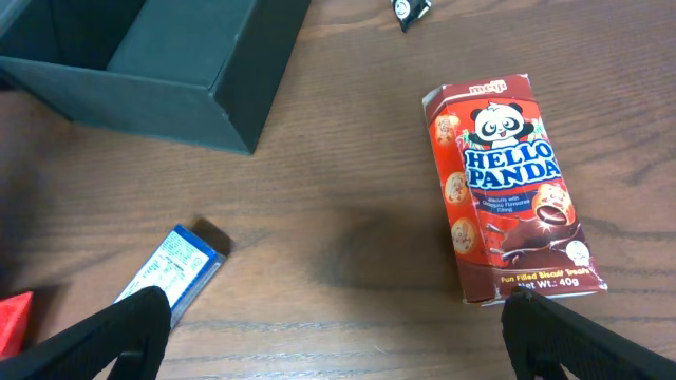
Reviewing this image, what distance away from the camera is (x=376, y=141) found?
0.271 m

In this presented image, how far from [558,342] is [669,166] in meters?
0.260

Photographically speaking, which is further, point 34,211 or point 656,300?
point 34,211

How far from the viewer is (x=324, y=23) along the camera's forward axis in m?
0.324

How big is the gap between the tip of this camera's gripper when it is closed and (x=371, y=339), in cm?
13.9

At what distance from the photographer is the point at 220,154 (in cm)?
28.1

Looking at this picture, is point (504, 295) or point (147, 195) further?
point (147, 195)

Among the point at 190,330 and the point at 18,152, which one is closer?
the point at 190,330

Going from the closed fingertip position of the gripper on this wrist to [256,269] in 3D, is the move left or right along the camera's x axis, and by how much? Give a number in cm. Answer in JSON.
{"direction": "left", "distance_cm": 5.5}

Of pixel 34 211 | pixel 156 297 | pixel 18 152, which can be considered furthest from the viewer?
pixel 18 152

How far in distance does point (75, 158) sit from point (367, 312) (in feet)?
0.907

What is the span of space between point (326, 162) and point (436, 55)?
13.7 centimetres

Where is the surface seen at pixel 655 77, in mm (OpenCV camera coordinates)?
(252, -87, 268)

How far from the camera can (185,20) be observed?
0.343m

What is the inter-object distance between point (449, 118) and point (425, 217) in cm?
7.0

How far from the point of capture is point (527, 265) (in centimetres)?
18.4

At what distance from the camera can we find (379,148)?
26.8 centimetres

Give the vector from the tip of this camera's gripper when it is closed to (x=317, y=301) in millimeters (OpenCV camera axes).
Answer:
(-11, 41, 135)

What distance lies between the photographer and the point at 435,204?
247 millimetres

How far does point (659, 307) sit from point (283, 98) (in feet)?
0.979

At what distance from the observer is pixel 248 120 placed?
0.842 ft

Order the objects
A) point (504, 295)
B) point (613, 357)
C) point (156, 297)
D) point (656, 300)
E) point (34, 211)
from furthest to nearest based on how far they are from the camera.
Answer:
1. point (34, 211)
2. point (656, 300)
3. point (504, 295)
4. point (156, 297)
5. point (613, 357)

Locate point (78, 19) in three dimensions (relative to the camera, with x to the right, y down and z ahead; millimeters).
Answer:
(-221, -146, 293)

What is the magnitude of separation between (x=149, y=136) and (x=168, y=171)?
0.136ft

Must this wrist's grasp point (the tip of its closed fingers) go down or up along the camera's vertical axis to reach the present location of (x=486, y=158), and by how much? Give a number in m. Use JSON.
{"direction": "up", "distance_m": 0.053}

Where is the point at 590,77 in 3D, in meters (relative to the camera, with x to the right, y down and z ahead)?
(0.207, -0.089, 0.274)

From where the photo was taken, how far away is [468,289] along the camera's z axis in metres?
0.199
